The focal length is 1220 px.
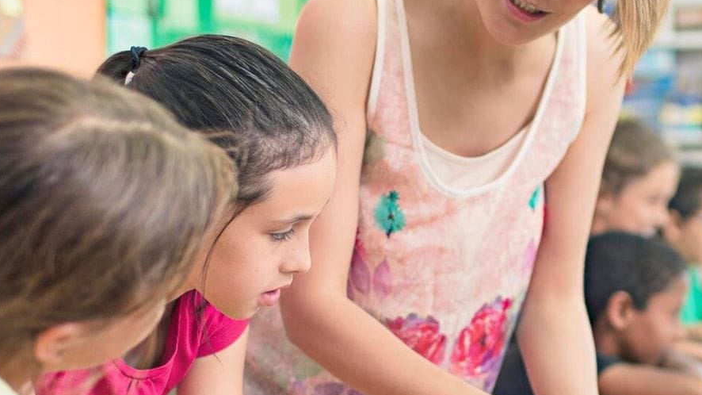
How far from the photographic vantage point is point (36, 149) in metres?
0.83

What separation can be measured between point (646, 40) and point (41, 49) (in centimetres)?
195

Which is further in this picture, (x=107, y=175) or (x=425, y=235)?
(x=425, y=235)

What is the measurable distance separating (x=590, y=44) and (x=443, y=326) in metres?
0.42

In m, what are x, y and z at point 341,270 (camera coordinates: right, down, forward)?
(-0.01, 0.09, 1.46)

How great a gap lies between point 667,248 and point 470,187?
4.39 ft

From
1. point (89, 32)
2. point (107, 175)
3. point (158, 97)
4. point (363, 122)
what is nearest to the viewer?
point (107, 175)

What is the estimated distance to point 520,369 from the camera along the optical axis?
7.35 feet

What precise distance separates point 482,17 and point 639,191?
6.18 feet

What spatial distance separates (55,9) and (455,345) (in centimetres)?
179

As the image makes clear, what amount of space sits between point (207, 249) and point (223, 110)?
14cm

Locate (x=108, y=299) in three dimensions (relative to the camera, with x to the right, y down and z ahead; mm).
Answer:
(-167, 71, 864)

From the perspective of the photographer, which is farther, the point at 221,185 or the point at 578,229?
the point at 578,229

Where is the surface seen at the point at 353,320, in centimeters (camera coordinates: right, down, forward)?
(0, 14, 140)

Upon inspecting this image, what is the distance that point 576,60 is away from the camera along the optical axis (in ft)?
5.15

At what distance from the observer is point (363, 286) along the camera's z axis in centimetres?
158

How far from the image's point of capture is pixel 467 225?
1.55 metres

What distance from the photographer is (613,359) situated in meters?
2.60

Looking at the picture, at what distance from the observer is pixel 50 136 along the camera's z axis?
83 cm

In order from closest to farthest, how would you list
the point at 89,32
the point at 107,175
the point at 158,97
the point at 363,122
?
the point at 107,175
the point at 158,97
the point at 363,122
the point at 89,32

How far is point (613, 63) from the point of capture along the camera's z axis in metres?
1.58

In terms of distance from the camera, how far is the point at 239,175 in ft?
3.95
